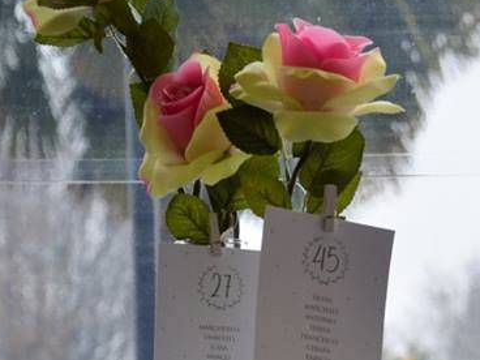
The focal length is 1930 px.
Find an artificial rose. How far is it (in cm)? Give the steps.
Pixel: (316, 82)
Edge pixels: (235, 77), (393, 86)
Span in pixels = √((393 - 235)² + (86 - 77)²) = 158 px
Physical span ≈ 10.0 cm
Depth = focal length × physical span / span in pixels = 1930 × 10.0 / 158 = 122.2 cm
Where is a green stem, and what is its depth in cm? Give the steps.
Pixel: (299, 167)
Edge pixels: (288, 196), (309, 140)
Span in pixels = √((309 - 288)² + (196 - 140)²) = 60 px
Physical span ≈ 3.9 cm
Depth = focal length × physical span / span in pixels = 1930 × 3.9 / 60 = 125.5 cm
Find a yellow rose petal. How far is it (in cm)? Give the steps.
Pixel: (313, 125)
Edge pixels: (274, 121), (356, 125)
Span in pixels = √((356 - 274)² + (125 - 121)²) = 82 px
Physical span ≈ 5.1 cm
Depth = focal length × physical span / span in pixels = 1930 × 5.1 / 82 = 120.0 cm
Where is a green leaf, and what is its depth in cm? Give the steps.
Pixel: (331, 163)
Edge pixels: (303, 185), (364, 140)
Span in pixels = √((364 - 303)² + (185 - 140)²) = 76 px
Physical span ≈ 5.0 cm
Depth = focal length × physical span / span in pixels = 1930 × 5.0 / 76 = 127.0 cm
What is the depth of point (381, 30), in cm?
162.7
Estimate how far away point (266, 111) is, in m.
1.246
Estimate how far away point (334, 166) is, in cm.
126.2
